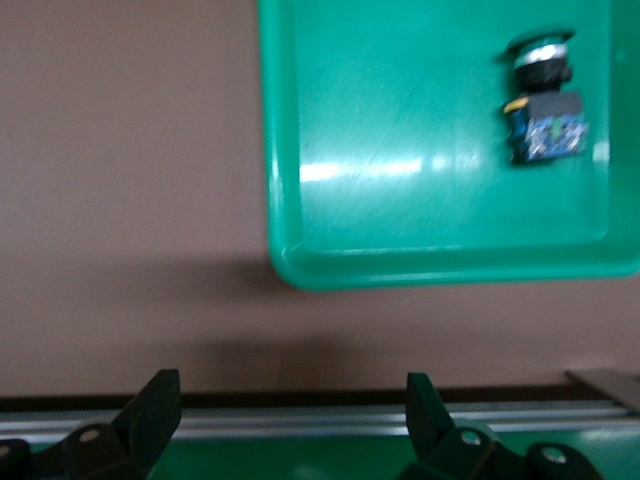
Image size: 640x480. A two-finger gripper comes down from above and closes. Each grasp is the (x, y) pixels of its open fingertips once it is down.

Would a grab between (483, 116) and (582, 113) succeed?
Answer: Yes

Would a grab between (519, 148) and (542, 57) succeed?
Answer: No

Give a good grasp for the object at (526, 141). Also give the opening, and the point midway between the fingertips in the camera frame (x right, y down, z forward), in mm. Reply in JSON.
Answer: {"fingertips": [[473, 132], [592, 89]], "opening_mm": 84, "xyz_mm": [140, -87, 256]}

